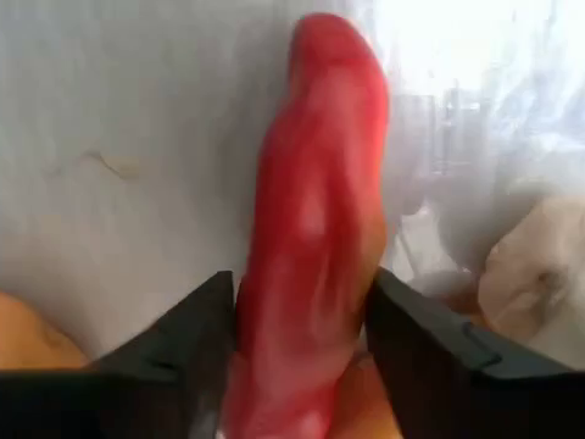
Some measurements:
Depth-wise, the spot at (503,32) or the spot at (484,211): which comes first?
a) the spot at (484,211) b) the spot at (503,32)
b

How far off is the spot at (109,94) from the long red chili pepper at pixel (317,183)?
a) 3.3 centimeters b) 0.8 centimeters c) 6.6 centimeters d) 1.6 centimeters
c

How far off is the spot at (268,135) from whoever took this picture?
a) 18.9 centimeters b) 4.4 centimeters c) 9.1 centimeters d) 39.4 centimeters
c

